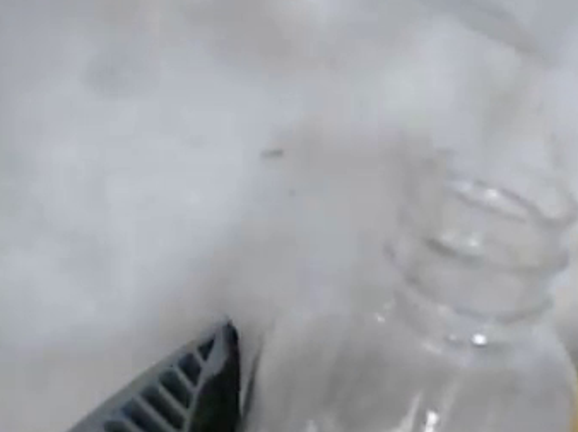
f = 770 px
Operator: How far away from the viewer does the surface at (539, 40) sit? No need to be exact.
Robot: About 0.10 m.
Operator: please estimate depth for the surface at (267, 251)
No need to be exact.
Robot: About 0.12 m.
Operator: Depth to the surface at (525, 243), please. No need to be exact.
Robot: About 0.11 m.
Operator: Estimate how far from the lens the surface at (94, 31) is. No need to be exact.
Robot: About 0.10 m.
